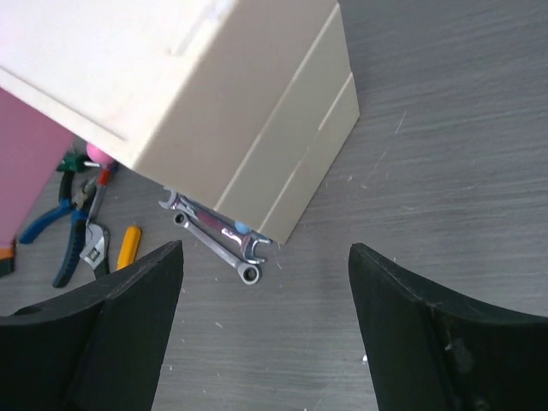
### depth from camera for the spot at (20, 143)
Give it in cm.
25.5 centimeters.

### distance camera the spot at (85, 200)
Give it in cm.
47.0 centimeters.

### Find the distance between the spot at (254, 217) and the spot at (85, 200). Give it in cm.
31.3 centimeters.

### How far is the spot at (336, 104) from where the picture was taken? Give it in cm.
30.5 centimeters.

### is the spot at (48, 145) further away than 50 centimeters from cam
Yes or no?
No.

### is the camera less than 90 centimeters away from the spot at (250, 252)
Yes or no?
Yes.

